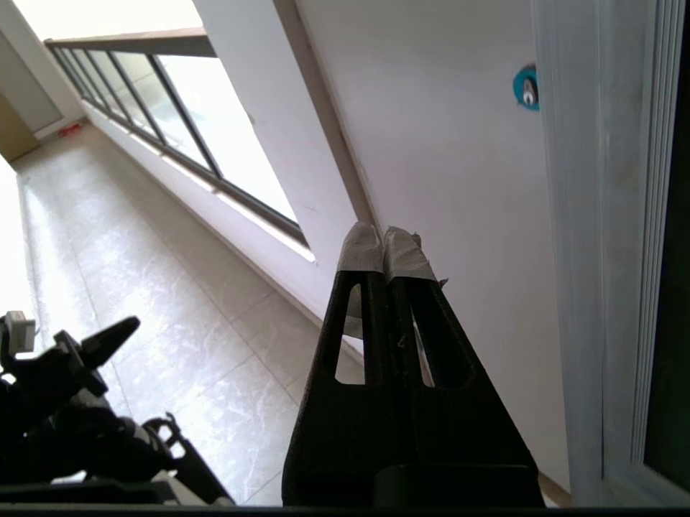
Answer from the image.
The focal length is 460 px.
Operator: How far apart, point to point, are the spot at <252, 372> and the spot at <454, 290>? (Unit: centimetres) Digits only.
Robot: 132.2
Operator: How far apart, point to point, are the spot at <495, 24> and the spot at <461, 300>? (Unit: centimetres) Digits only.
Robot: 53.2
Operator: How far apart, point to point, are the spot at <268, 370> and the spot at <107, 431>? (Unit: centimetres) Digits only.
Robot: 140.2
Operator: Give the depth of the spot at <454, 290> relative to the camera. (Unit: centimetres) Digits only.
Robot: 90.9
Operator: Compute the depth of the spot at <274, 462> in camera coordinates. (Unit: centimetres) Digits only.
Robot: 164.0
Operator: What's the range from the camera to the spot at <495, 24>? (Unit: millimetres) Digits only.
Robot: 502
